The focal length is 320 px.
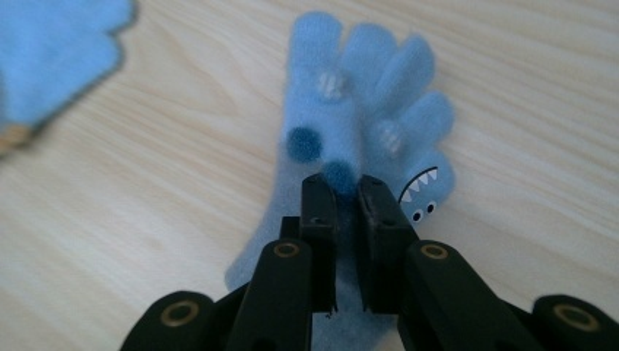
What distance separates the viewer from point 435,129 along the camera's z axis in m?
0.113

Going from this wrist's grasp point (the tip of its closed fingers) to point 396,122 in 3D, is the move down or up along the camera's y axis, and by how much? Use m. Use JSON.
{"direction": "up", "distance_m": 0.025}

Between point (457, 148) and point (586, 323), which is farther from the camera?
point (457, 148)

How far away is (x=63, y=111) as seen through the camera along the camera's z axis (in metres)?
0.167

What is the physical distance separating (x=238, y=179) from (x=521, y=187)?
128mm

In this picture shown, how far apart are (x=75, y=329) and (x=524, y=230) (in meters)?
0.207

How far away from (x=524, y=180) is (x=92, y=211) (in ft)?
0.667

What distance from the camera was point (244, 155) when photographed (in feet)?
0.502

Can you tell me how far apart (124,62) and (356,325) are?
17.2 centimetres

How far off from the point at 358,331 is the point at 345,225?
0.103ft

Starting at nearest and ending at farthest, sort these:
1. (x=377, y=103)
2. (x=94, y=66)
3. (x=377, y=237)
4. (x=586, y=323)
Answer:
(x=586, y=323), (x=377, y=237), (x=377, y=103), (x=94, y=66)

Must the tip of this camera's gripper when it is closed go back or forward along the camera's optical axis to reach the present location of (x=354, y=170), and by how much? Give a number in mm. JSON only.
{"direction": "back", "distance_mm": 18}

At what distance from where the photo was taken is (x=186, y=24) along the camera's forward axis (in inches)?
6.67

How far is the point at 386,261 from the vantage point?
0.235 ft

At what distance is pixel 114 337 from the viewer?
0.144 metres

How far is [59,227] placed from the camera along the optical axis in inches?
6.14

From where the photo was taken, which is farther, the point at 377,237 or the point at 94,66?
the point at 94,66

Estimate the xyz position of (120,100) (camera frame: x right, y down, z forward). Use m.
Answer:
(-0.099, -0.039, 0.165)

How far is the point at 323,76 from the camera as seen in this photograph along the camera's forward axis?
9.6 cm

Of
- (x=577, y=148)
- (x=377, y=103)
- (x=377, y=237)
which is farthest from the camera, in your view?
(x=577, y=148)

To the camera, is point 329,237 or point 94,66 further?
point 94,66

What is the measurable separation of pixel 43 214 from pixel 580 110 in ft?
0.854

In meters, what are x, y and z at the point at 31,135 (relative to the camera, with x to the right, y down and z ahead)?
(-0.147, -0.021, 0.167)

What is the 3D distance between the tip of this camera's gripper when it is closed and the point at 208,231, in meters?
0.070

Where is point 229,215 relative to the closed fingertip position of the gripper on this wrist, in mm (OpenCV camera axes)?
(-46, 12, 36)

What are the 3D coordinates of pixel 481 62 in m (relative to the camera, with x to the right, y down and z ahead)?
(0.082, -0.054, 0.150)

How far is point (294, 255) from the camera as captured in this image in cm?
6.8
